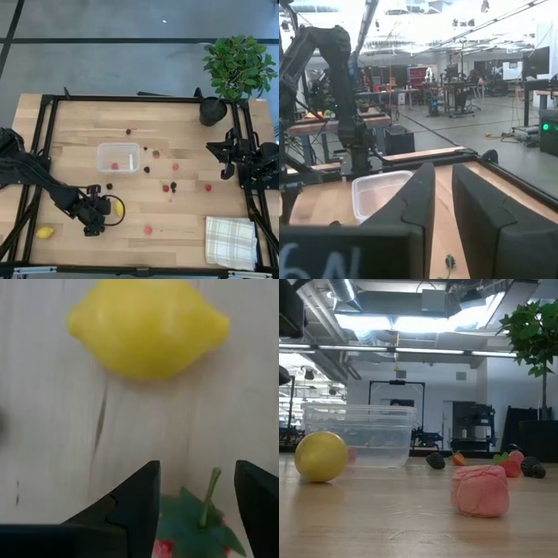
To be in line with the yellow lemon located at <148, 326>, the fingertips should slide 16 mm left.
